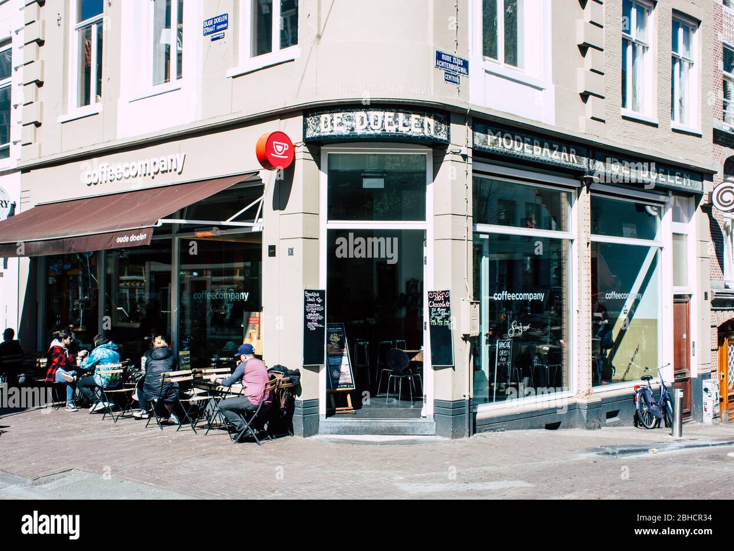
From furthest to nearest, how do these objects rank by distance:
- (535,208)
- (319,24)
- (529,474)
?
(535,208)
(319,24)
(529,474)

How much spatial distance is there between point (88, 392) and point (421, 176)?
6.79 metres

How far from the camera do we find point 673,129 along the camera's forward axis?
15534mm

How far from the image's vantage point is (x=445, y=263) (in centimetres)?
1045

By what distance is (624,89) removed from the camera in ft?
47.8

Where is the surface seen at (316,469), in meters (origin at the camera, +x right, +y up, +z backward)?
(-0.60, -2.30, -8.48)

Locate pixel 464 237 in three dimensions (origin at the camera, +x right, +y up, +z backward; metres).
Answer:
(1.45, 0.57, -10.59)

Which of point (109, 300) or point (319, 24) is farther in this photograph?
point (109, 300)

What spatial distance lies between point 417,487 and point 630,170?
9108 millimetres

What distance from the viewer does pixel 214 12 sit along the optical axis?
11.8 m

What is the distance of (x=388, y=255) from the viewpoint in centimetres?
1155

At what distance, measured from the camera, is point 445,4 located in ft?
34.7

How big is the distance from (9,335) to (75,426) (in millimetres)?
3621

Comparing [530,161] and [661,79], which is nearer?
[530,161]

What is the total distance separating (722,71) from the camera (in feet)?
57.7

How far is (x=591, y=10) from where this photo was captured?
13.2m

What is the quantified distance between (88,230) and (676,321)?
39.9 feet

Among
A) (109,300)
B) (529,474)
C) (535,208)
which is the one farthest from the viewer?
(109,300)

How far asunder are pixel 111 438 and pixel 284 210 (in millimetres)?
4094

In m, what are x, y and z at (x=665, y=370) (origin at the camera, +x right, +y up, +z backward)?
(6.45, -2.06, -15.42)

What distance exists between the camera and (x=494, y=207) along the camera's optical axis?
456 inches

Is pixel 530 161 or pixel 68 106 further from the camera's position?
pixel 68 106

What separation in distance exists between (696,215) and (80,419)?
13.5 m
